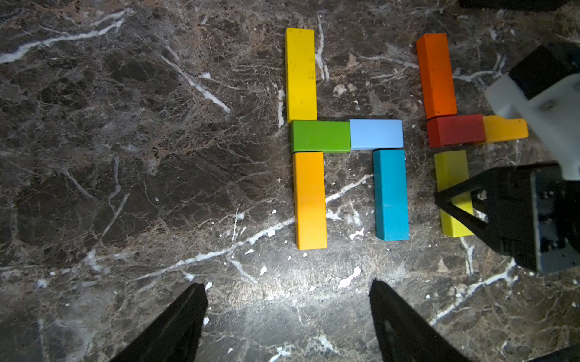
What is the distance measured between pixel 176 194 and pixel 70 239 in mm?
98

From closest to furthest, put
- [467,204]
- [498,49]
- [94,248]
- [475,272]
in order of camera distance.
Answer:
[94,248]
[467,204]
[475,272]
[498,49]

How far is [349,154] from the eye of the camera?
226 mm

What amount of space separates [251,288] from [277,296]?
0.027 m

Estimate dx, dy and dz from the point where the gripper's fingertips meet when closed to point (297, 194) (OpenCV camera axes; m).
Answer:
(0.012, -0.033, 0.107)

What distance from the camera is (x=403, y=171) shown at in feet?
0.713

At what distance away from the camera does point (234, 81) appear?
0.213 meters

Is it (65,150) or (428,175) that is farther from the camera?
(428,175)

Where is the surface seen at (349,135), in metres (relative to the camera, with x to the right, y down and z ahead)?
(0.067, -0.039, 0.211)

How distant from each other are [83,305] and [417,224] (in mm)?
344

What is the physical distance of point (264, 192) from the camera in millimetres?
212

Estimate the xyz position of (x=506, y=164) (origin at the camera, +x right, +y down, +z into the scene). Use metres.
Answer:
(0.278, -0.013, 0.254)

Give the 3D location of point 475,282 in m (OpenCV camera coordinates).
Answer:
(0.224, 0.118, 0.239)

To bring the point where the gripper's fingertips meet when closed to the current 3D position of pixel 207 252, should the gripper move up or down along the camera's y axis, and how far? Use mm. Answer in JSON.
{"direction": "down", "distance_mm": 21}

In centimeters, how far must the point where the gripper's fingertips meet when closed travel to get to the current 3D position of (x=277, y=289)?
12.7

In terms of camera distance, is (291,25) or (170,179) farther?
(291,25)

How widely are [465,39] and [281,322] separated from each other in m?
0.384

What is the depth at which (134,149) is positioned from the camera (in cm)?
19.7

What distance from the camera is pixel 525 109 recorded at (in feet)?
0.502

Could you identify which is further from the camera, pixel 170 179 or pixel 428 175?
pixel 428 175

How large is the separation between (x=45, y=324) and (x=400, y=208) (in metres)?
0.347

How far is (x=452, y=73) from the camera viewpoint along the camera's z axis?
251 mm

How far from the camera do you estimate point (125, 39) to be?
0.201 m

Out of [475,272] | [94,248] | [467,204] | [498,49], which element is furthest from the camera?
[498,49]

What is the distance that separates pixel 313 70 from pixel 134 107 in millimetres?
181

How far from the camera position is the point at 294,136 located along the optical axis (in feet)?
0.666

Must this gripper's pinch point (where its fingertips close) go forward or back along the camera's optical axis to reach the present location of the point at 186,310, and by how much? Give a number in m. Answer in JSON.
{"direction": "back", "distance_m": 0.017}
